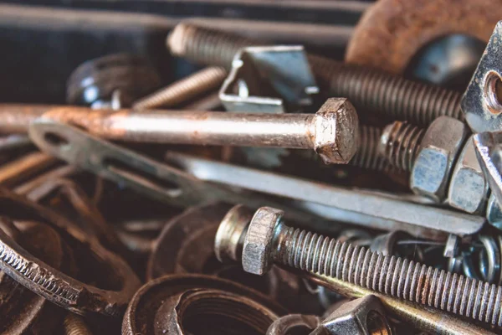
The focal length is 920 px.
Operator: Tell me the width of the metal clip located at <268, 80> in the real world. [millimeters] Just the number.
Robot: 27
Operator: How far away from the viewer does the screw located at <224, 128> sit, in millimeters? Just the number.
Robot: 246
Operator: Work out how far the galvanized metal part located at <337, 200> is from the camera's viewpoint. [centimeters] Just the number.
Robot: 25.6
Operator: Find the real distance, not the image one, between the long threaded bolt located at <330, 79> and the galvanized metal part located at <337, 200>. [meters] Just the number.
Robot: 0.041
